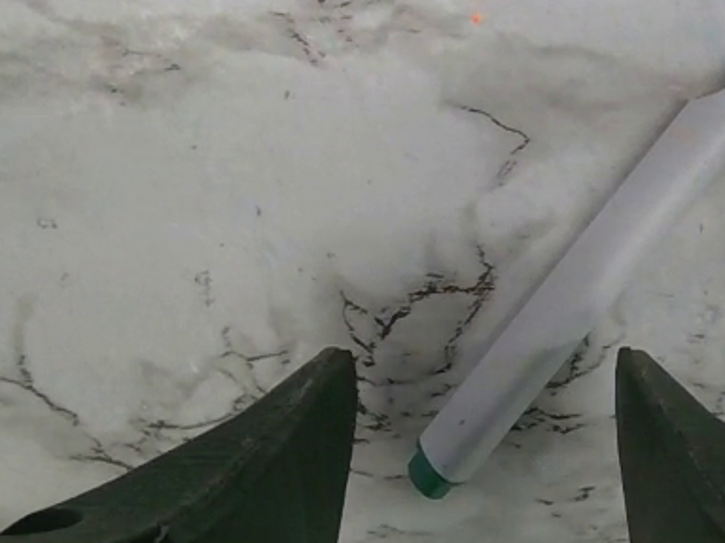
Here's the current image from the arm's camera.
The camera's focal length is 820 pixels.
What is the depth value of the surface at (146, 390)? Approximately 7.0 inches
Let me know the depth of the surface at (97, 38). Approximately 6.4 inches
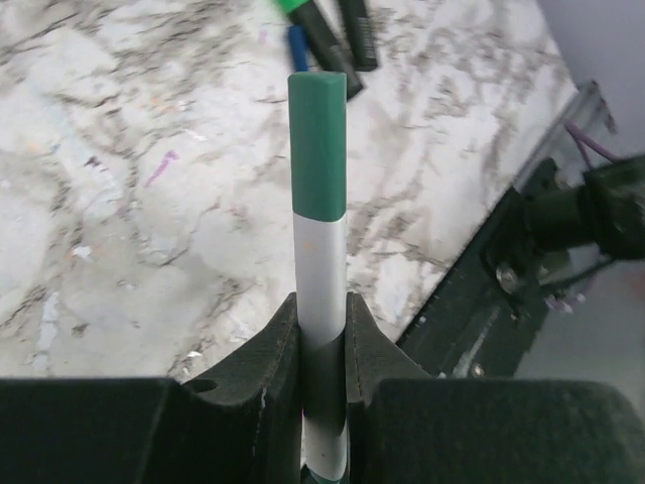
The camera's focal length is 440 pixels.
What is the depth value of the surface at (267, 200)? Approximately 11.2 inches
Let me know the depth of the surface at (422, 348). Approximately 13.4 inches
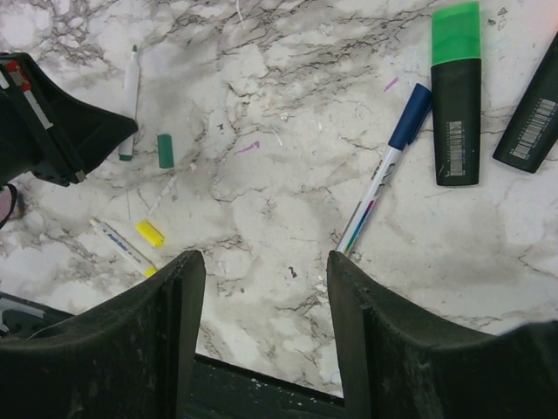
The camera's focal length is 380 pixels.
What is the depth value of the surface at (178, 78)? Approximately 13.6 inches
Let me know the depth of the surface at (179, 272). Approximately 4.5 inches
